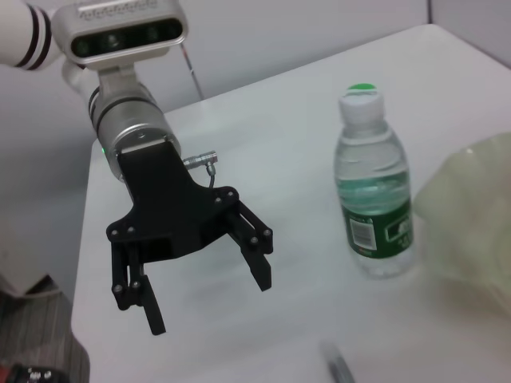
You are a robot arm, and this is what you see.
To fit around the cap at 362,107, the fingers should spread 30 millimetres.
The physical width of the bottle at 370,163 comes out to 56 millimetres.
The cap at 362,107 has a depth from the camera of 344 millimetres.
